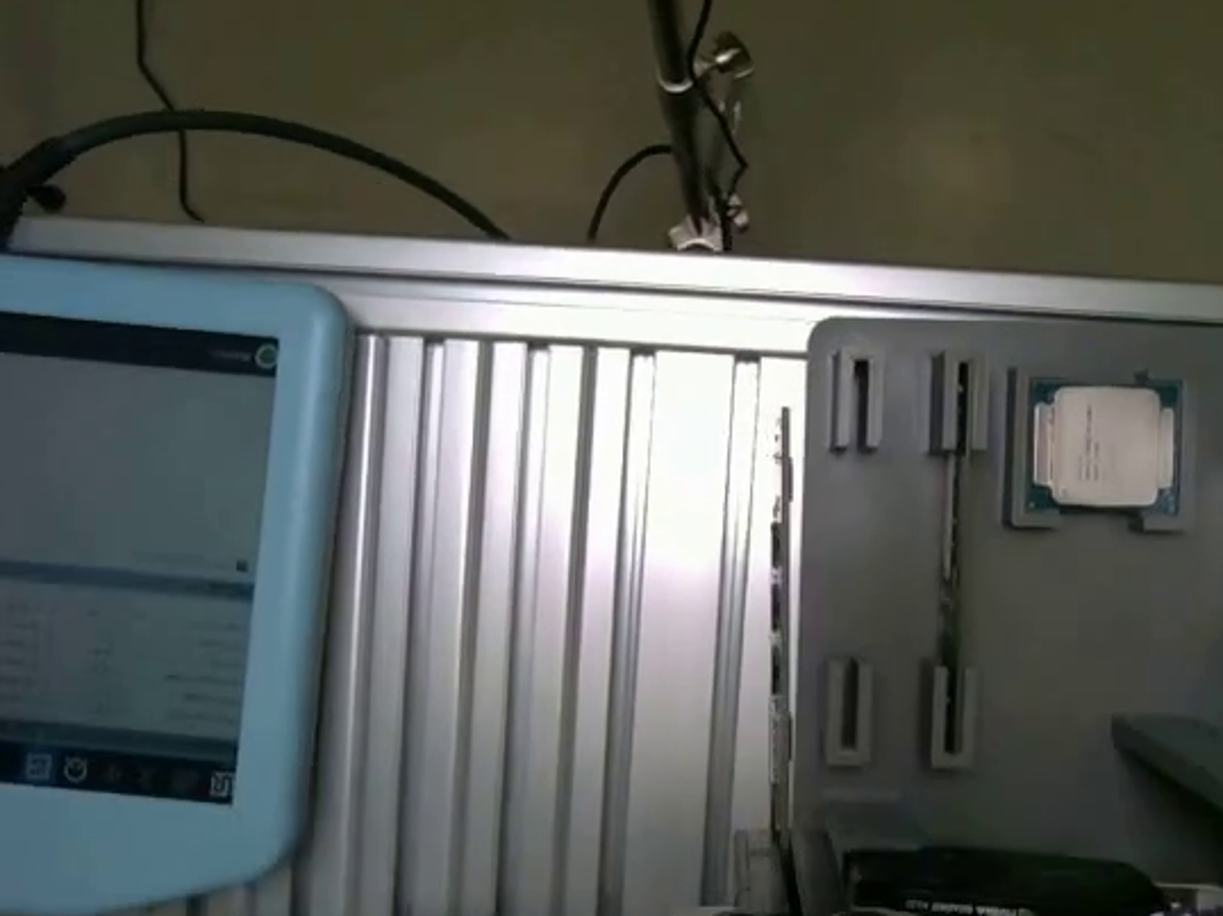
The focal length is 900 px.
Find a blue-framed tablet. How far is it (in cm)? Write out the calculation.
Location: (164, 407)
Endpoints: (169, 271), (169, 896)
Size in pixels = 896 - 271 = 625 px
Actual size: about 21.6 cm
Distance from the camera = focal length * actual size / size in pixels = 900 * 21.6 / 625 = 31.1 cm
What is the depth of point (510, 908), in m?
0.342
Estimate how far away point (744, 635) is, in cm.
34.1
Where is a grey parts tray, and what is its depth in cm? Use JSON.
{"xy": [1094, 614], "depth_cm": 32.9}
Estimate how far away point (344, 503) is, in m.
0.341
